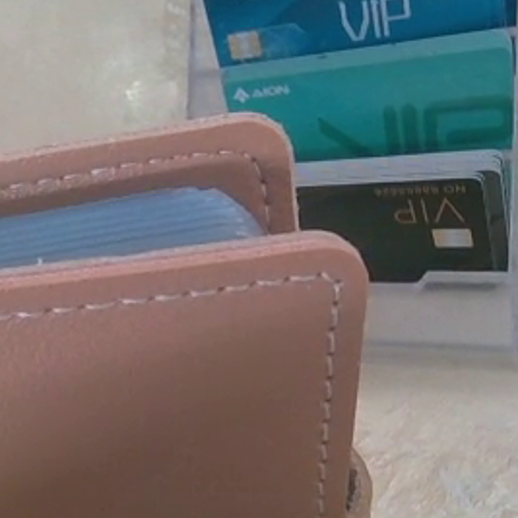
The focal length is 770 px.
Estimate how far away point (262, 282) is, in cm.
6.8
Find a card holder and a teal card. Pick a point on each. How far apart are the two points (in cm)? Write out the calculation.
Card holder: at (117, 423), depth ≈ 7.5 cm
Teal card: at (421, 96), depth ≈ 22.0 cm
Difference in the image plane ≈ 11.0 cm
Depth difference = 22.0 − 7.5 = 14.5 cm
Total distance = √(difference in the image plane² + depth difference²) = √(11.0² + 14.5²) = 18.2 cm
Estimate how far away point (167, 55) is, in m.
0.333
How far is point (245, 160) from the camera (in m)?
0.081
